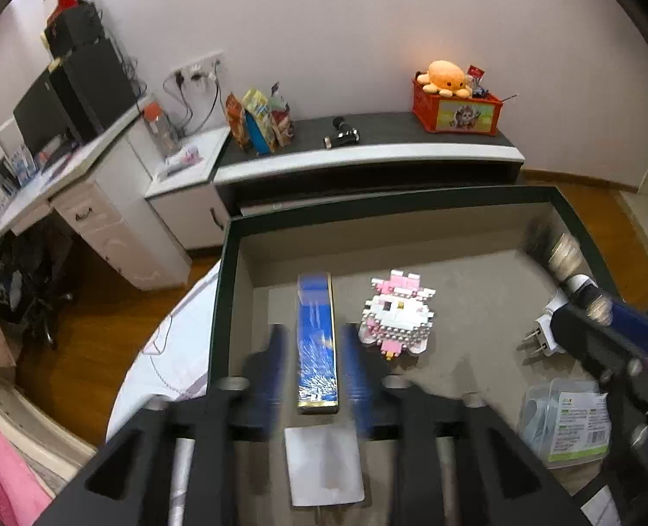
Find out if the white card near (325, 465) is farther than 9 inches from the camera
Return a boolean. False
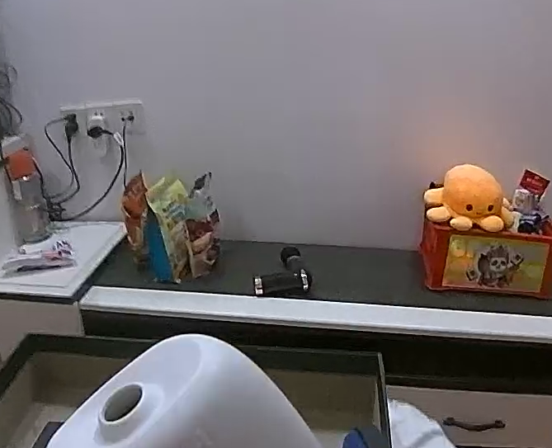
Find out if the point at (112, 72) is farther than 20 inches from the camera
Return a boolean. True
